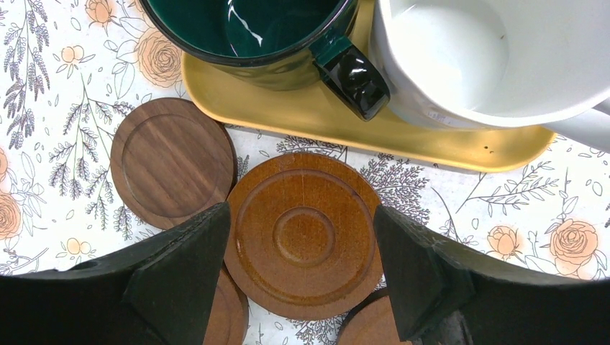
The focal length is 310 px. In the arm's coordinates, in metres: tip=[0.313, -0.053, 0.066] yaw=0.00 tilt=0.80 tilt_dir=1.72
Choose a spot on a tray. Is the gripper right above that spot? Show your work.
Tray: pixel (306, 113)
Spot straight below the gripper: (314, 199)
Error right in the image ≈ -0.006 m
Error up in the image ≈ 0.054 m
Image right, in the arm's axes = (cos(yaw), sin(yaw)) = (cos(0.00), sin(0.00)) = (1.000, 0.000)
Image up, in the arm's axes = (-sin(yaw), cos(yaw)) = (0.000, 1.000)
Move = error right · image right + error up · image up = -0.006 · (1.000, 0.000) + 0.054 · (0.000, 1.000) = (-0.006, 0.054) m
Target = tip + move = (0.313, -0.053) + (-0.006, 0.054) = (0.307, 0.001) m
Distance to move = √((-0.006)² + 0.054²) = 0.054 m
Lined up (within 0.02 m)? 0.054 ≥ 0.02, so no
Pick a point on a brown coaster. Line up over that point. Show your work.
Brown coaster: pixel (172, 152)
Spot straight below the gripper: (314, 199)
Error right in the image ≈ -0.095 m
Error up in the image ≈ 0.029 m
Image right, in the arm's axes = (cos(yaw), sin(yaw)) = (cos(0.00), sin(0.00)) = (1.000, 0.000)
Image up, in the arm's axes = (-sin(yaw), cos(yaw)) = (0.000, 1.000)
Move = error right · image right + error up · image up = -0.095 · (1.000, 0.000) + 0.029 · (0.000, 1.000) = (-0.095, 0.029) m
Target = tip + move = (0.313, -0.053) + (-0.095, 0.029) = (0.218, -0.024) m
Distance to move = √((-0.095)² + 0.029²) = 0.099 m
Lined up before the move (within 0.02 m)? 0.099 ≥ 0.02, so no
